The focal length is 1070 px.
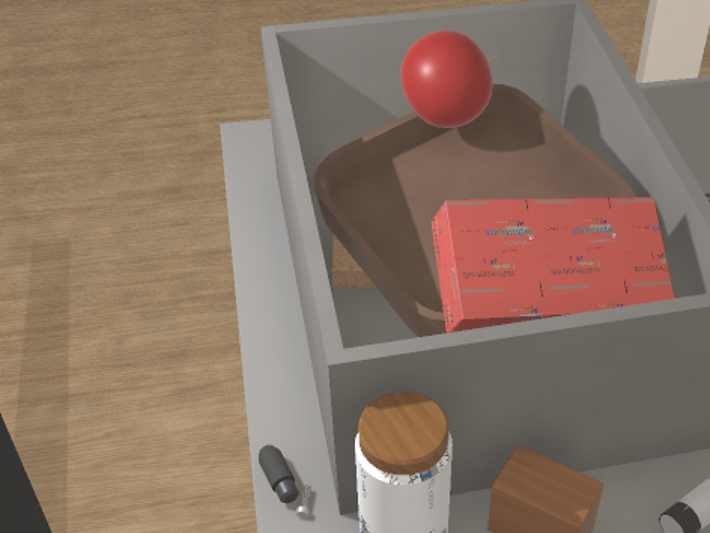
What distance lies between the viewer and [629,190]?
33.27 inches

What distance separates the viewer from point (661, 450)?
814mm

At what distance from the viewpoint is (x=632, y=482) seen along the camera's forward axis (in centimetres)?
80.4

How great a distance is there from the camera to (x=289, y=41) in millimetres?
964

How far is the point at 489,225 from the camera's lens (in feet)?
2.461

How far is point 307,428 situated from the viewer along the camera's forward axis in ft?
2.805

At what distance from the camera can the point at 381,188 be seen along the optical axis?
0.936m

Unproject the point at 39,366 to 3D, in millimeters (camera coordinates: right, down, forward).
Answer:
(-562, 180, 1982)

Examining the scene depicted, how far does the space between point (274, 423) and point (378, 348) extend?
204mm

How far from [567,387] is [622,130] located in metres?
0.276

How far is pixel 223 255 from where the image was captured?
217.6 centimetres

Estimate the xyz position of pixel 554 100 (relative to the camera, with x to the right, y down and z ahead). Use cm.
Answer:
(19.7, -16.5, 105.5)

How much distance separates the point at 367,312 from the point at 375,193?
0.340ft

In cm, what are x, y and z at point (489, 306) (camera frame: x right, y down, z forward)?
(9.2, 2.7, 72.8)

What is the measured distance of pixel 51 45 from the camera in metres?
2.736
